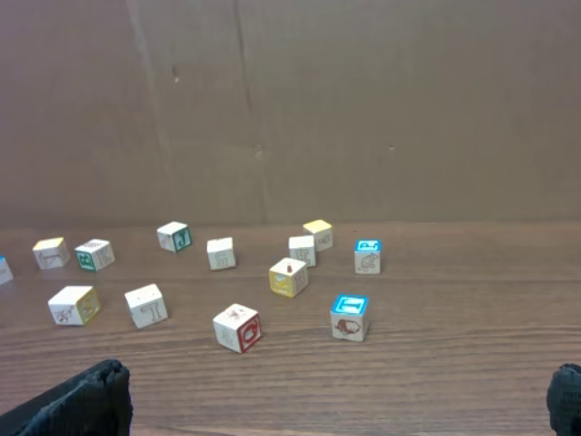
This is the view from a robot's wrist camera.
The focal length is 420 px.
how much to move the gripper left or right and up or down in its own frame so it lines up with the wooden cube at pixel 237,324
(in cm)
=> left by 10.2; down by 16.1
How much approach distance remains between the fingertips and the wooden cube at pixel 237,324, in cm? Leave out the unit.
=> 23.6
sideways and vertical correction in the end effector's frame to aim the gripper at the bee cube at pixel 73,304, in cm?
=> left by 28.1; down by 17.1
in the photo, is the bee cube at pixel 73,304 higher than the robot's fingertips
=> yes
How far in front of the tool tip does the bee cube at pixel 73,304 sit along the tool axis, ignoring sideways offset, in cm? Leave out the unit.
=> 27.8
